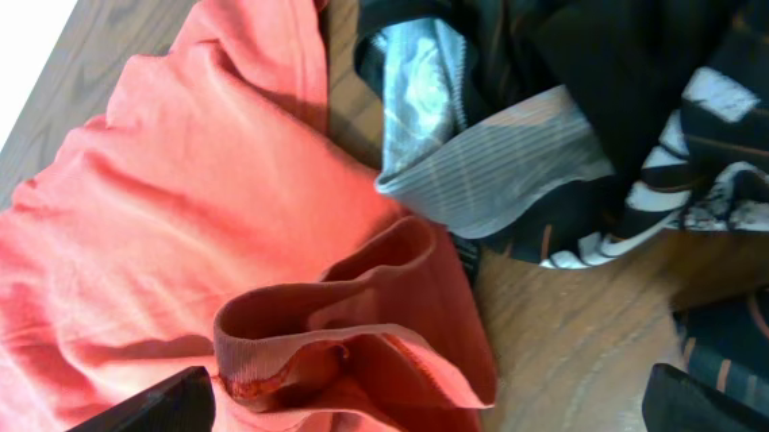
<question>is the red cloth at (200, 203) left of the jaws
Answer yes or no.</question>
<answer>Yes</answer>
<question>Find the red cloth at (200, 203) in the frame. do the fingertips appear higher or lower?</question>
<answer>Lower</answer>
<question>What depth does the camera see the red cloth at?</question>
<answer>About 284 mm</answer>
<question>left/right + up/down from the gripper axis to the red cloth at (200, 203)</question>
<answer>Left: 148 mm and down: 24 mm</answer>
